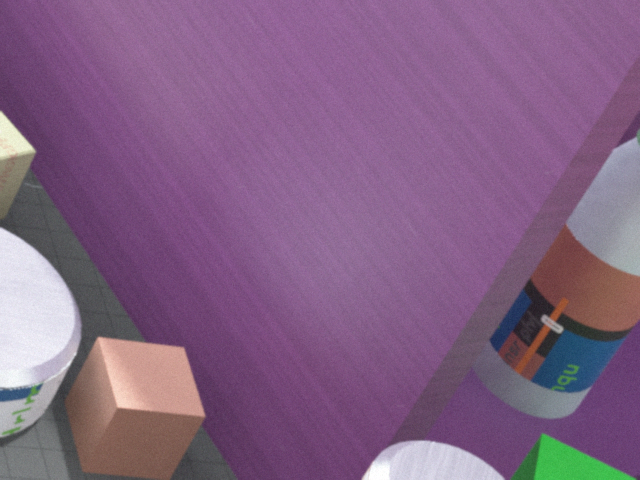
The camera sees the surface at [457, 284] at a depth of 30.7 in.
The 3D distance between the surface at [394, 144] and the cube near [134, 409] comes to 5.1 in.
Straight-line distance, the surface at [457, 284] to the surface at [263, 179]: 4.0 in.
